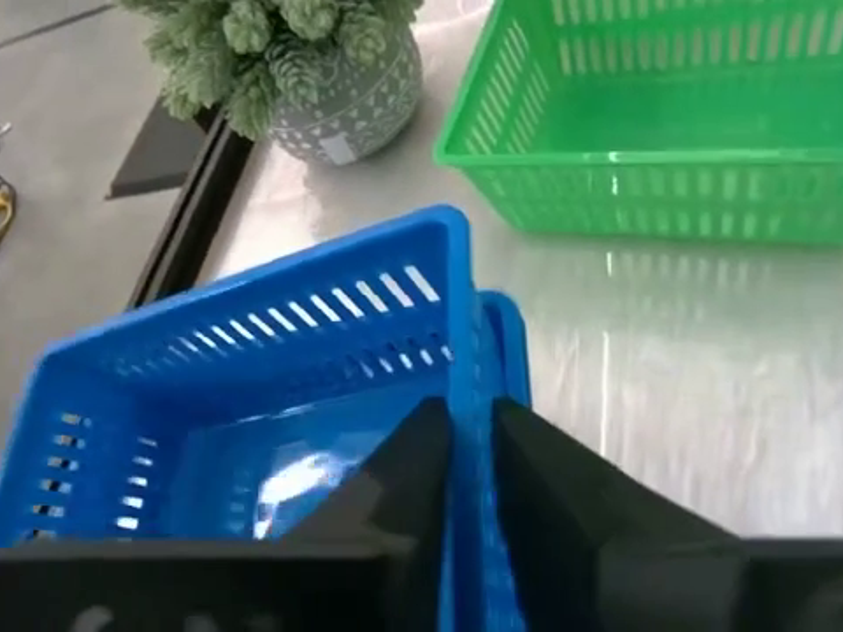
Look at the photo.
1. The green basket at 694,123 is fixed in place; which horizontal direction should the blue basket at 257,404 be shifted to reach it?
right
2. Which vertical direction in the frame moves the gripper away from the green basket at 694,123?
down
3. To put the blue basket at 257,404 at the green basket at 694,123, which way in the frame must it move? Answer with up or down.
up
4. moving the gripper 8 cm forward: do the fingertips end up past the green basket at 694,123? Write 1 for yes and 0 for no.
0
